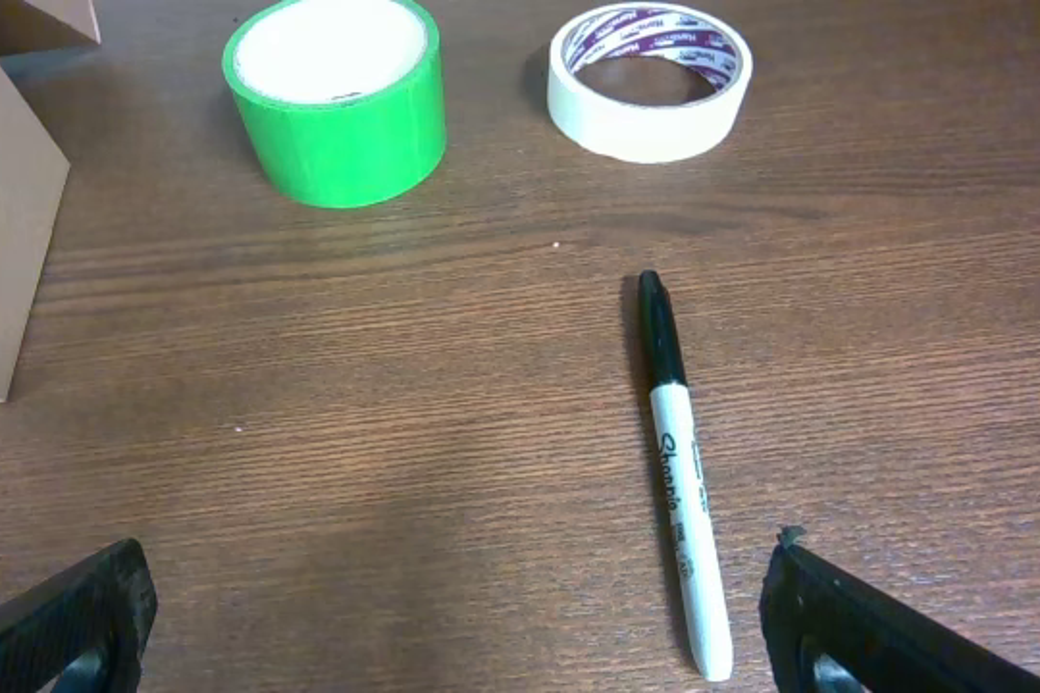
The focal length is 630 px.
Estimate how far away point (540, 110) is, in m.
0.307
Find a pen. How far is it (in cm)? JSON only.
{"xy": [671, 397], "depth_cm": 20.5}
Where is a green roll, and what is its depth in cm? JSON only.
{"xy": [334, 64], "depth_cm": 29.3}
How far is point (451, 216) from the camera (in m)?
0.270
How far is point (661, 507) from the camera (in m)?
0.196
